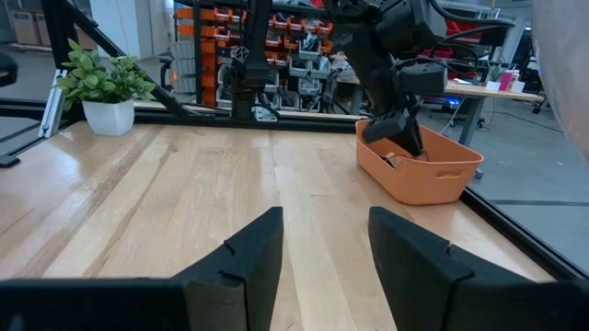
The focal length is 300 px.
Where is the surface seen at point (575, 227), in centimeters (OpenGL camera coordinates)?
(196.2, -42.2, -208.2)

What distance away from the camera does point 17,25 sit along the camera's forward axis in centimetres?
432.3

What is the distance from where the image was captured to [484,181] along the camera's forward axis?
2.66 meters

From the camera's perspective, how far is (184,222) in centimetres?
36.2

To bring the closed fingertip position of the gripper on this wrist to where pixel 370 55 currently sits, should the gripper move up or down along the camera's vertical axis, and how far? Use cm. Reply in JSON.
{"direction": "up", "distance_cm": 17.3}

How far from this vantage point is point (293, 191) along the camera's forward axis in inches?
18.03

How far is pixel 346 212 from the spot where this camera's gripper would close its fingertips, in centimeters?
31.8

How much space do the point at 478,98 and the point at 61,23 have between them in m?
2.94

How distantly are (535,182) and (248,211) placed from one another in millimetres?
3268

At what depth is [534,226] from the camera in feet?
6.69

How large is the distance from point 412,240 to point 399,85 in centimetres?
39.0

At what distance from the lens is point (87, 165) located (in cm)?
46.8

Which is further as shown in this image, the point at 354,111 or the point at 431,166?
the point at 354,111

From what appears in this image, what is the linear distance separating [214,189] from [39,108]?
0.50m

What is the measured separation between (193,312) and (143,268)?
29.8cm

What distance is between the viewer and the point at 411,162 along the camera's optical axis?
16.34 inches

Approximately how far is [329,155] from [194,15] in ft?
6.77

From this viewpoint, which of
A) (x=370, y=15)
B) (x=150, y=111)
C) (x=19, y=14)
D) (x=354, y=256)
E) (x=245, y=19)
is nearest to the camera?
(x=354, y=256)

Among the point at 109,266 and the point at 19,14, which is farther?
the point at 19,14

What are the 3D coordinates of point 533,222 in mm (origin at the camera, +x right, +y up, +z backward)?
(1674, -392, -2090)

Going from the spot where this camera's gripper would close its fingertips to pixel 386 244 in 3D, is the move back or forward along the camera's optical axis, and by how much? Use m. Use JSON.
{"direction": "back", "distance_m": 0.020}

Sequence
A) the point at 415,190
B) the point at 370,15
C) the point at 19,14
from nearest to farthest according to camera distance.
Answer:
the point at 370,15 → the point at 415,190 → the point at 19,14

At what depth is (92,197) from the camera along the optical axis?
389 millimetres

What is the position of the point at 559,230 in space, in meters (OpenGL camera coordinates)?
(1.798, -0.430, -2.027)

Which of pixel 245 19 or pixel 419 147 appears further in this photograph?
pixel 245 19

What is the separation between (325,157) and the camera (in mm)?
595

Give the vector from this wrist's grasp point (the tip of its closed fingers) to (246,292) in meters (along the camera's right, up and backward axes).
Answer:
(-0.020, -0.007, 0.049)
